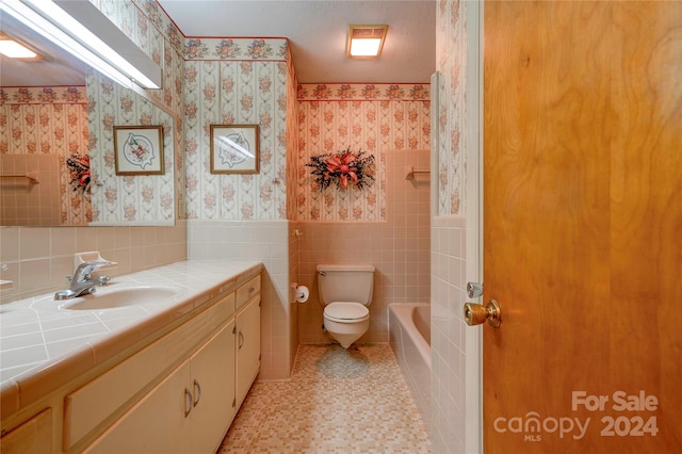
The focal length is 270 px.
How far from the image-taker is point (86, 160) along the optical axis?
3.85 feet

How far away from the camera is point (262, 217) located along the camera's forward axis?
6.33 feet

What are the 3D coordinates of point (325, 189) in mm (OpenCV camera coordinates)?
(-148, -362, 2535)

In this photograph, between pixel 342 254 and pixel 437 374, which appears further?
pixel 342 254

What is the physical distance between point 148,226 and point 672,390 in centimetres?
195

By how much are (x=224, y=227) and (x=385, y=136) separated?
166 centimetres

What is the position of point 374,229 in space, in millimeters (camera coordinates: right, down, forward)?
(321, 25, 2535)

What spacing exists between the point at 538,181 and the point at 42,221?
5.02ft

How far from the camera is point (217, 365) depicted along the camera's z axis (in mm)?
1153

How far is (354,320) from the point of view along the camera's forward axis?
198 cm

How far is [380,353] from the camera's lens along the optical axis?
91.3 inches

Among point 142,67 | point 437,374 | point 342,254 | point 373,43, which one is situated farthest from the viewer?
point 342,254

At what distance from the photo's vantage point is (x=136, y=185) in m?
1.54

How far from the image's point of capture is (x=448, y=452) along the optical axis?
103cm

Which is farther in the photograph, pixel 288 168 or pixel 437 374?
pixel 288 168

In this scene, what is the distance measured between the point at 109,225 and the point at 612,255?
1.77m

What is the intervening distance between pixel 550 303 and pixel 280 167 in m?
1.76

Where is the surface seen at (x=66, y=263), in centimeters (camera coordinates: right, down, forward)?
(-110, 15, 106)

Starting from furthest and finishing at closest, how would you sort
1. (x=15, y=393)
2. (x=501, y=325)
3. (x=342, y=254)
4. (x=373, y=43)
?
(x=342, y=254), (x=373, y=43), (x=501, y=325), (x=15, y=393)

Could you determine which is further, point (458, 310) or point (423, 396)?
point (423, 396)

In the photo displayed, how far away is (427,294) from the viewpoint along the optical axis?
2.51 m

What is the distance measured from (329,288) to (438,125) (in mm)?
1700

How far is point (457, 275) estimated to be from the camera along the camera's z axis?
917 mm
